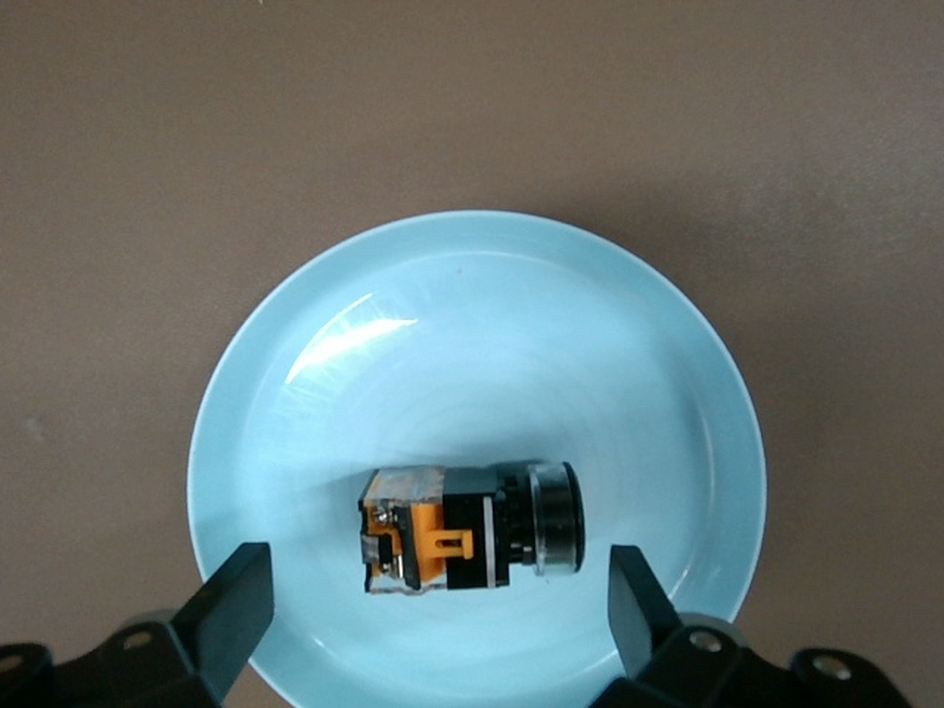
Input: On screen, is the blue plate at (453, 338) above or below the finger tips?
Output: above
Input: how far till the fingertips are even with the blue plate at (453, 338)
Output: 3.1 centimeters
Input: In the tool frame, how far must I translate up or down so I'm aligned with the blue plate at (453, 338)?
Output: up 6.7 centimeters
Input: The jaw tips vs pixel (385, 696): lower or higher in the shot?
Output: higher
